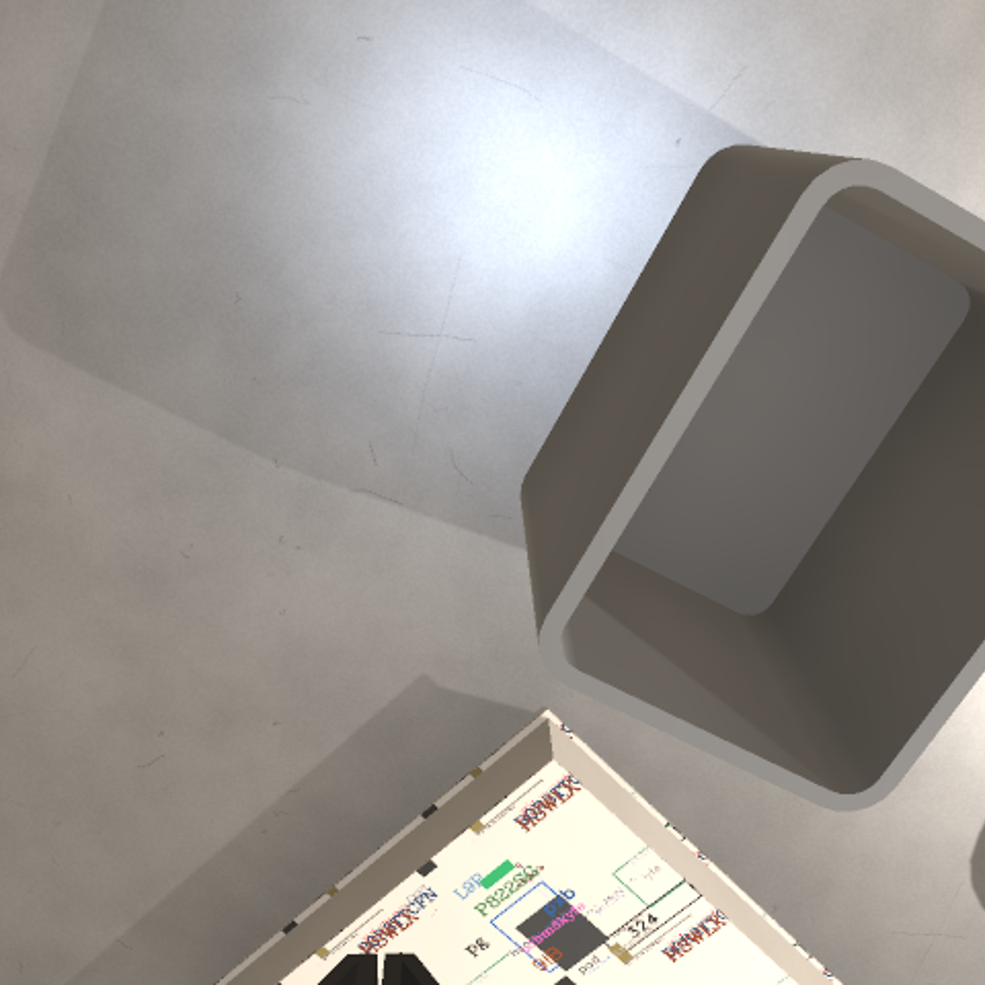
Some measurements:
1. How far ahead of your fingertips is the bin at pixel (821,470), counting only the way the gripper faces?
16.4 cm
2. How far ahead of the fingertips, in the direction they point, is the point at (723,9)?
16.6 cm
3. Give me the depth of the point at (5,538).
28.1 cm
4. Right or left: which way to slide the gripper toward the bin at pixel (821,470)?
right
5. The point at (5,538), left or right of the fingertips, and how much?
left 10.7 cm
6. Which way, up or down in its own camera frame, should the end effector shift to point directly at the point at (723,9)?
up
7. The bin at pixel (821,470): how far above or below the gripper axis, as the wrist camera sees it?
up 0.3 cm
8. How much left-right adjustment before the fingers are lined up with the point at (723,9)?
right 6.8 cm
